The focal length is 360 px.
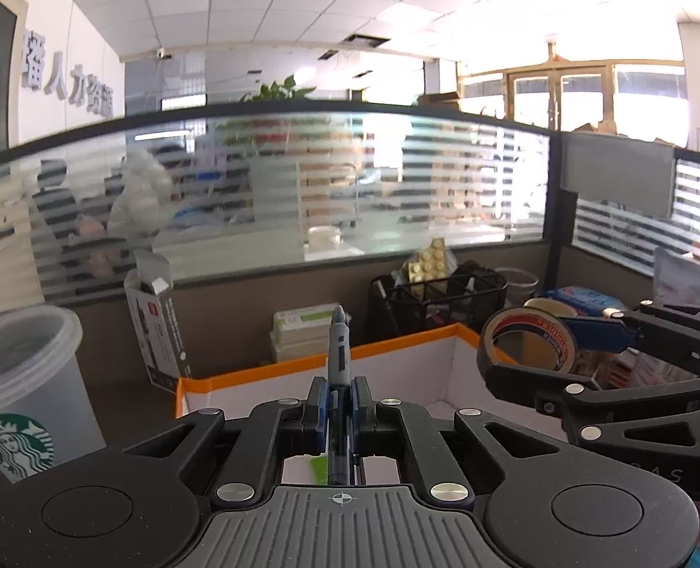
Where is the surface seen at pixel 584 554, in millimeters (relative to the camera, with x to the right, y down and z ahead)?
(37, 41, 36)

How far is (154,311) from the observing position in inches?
14.29

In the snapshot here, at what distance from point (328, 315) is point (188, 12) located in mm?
3768

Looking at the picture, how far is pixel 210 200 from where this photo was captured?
41.5cm

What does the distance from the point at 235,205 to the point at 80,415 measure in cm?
29.9

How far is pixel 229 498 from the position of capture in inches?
2.16

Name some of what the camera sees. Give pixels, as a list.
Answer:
- tape roll (528, 342)

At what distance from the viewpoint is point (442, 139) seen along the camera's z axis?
49.8 cm

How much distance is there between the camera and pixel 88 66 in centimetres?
221.0

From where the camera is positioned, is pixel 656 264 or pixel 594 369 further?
pixel 594 369

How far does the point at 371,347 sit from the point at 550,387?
0.220 metres

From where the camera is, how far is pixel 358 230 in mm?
500

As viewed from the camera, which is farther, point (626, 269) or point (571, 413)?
point (626, 269)

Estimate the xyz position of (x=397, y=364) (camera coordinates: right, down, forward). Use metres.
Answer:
(0.047, 0.080, 0.357)

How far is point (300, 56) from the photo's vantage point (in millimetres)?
4388

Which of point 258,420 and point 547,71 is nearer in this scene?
point 258,420

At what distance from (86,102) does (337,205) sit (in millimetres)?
3339

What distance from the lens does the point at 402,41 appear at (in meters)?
4.123
